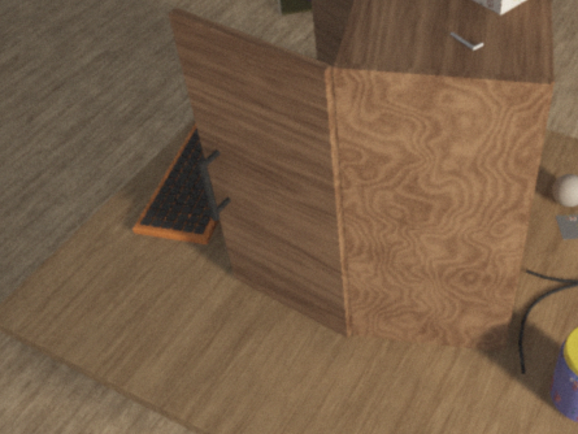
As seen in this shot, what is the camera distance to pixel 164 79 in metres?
2.712

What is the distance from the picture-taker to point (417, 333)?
3.584 feet

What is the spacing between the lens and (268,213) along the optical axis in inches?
40.41

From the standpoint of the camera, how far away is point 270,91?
843mm

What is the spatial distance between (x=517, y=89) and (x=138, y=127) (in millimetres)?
1960

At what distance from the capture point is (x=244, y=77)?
0.855 metres

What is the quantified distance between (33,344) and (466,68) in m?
0.800

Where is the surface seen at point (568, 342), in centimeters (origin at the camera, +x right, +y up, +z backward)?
(36.0, -16.4, -94.6)

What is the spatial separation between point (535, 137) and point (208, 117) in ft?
1.341

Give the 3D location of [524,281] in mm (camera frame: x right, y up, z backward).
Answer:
(370, -103, -1160)

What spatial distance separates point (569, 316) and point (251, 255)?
490mm

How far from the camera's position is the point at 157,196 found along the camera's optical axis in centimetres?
134.8

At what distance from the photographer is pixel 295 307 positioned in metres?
1.164

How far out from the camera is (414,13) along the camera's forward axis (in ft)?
2.697

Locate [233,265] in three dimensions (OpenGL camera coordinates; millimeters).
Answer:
(-85, -75, -1199)

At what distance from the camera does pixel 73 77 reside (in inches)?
109.00
